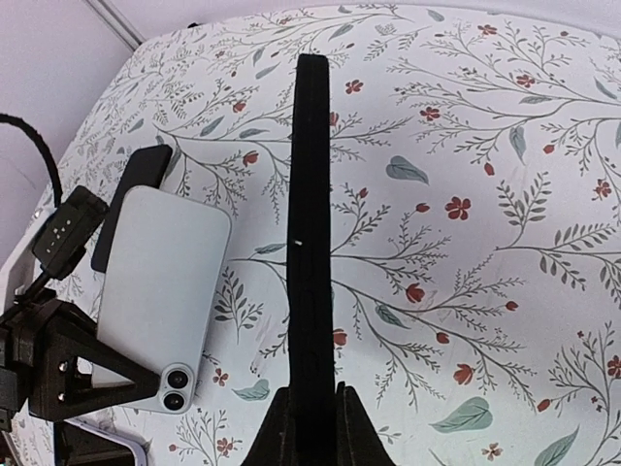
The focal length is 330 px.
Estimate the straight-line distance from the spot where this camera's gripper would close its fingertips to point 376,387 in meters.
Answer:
0.094

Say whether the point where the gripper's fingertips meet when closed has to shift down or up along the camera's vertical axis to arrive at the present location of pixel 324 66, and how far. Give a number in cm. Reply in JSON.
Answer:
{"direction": "up", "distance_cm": 10.4}

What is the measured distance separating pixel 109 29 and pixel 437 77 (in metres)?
0.651

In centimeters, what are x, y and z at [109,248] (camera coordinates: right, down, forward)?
(-20.8, 1.7, 29.6)

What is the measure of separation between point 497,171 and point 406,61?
13.2 cm

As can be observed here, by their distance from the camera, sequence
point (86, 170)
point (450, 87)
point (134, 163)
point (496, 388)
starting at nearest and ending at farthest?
point (496, 388)
point (450, 87)
point (134, 163)
point (86, 170)

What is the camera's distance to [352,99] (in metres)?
0.259

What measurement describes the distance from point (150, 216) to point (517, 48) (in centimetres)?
31.7

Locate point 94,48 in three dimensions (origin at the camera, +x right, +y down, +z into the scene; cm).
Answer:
(-43.7, -36.9, 49.5)

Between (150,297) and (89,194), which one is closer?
(89,194)

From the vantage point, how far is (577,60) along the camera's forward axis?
0.196 m

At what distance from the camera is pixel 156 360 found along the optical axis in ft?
0.602

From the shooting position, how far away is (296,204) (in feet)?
0.273

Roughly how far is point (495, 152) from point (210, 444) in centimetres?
28.1

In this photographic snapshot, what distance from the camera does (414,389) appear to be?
0.164m

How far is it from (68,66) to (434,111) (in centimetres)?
65.0

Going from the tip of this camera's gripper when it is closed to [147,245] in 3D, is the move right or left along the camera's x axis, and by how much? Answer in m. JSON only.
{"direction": "left", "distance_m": 0.097}

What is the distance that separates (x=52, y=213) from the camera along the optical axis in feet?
0.479

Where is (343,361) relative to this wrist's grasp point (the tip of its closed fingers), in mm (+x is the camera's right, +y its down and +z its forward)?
(17, 24, 91)

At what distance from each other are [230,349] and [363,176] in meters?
0.151

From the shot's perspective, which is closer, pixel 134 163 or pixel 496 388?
pixel 496 388

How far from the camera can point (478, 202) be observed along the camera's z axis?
0.191 metres

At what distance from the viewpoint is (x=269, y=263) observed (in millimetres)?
228

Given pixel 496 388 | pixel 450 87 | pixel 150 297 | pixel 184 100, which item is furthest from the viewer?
pixel 184 100

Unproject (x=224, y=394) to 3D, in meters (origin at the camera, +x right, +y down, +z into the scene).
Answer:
(-0.060, 0.111, 0.202)

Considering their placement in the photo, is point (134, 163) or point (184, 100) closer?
point (134, 163)

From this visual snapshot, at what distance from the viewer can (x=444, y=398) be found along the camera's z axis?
15.6cm
